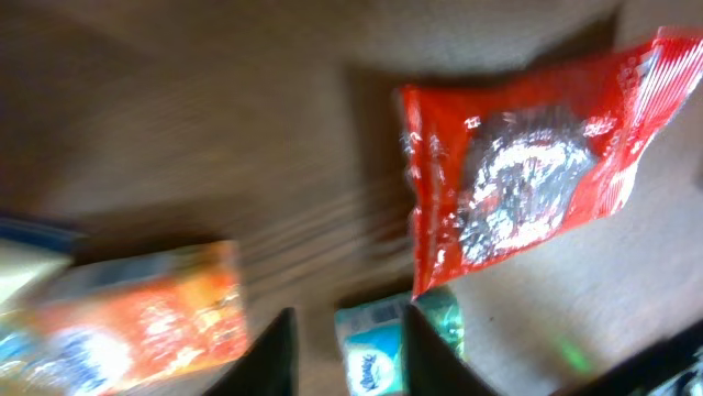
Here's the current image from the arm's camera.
(1) What's the distance to the spot at pixel (527, 332) from the camera position?
Solution: 11.5 inches
(2) How far does the camera sit from the spot at pixel (38, 303)?
Solution: 5.1 inches
(3) So how far away from us is the spot at pixel (123, 278) in this picture?
Solution: 5.5 inches
(4) What's the z-distance of the spot at pixel (502, 309) from the camera?
Solution: 10.5 inches
(5) What's the distance to the spot at pixel (73, 349) from the camera position?
Solution: 5.3 inches
(6) What's the range from the camera to the spot at pixel (280, 249)?
Solution: 7.1 inches
